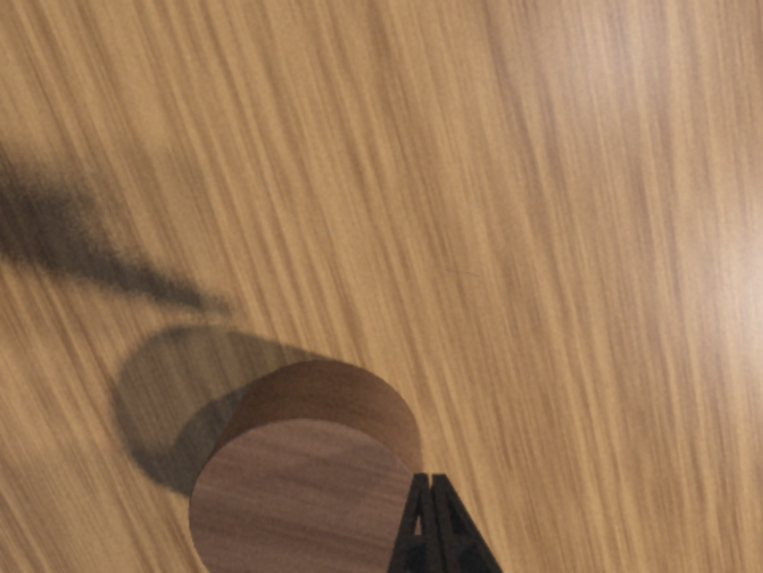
how much distance between gripper fingers and the cylinder located at <307, 475>
~0.033 m
How should the jaws travel relative to themselves to get to point <738, 194>?
0.078 m right, then 0.048 m up, then 0.047 m forward
what's the in-plane offset to point <126, 113> from the tool tip's line
0.070 m left, then 0.067 m up
How far must the jaws travel forward to reach the level of point <275, 561>?
~0.020 m
Advance the TCP 0.067 m along its approach direction: would it remain short of point <126, 113>? Answer yes or no.
no
Point <275, 561>: lateral and vertical shift needed to align the TCP?
0.033 m left, then 0.033 m down
